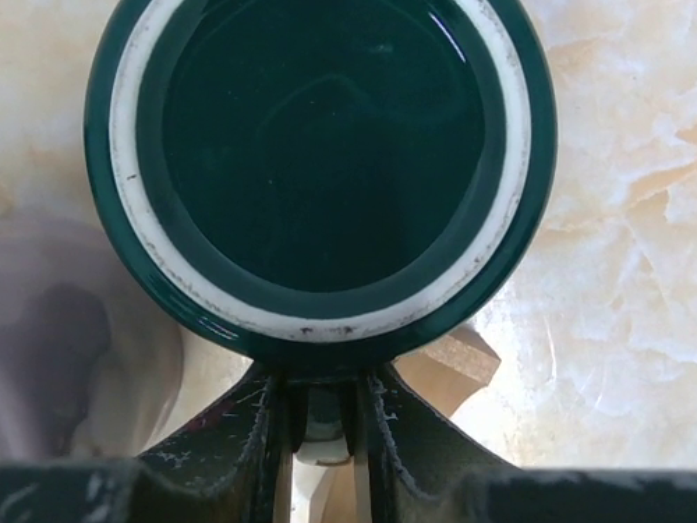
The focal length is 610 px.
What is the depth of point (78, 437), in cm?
12.2
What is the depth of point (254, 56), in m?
0.096
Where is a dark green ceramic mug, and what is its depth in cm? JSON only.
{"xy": [319, 113], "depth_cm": 9.7}
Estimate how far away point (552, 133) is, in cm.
10.0
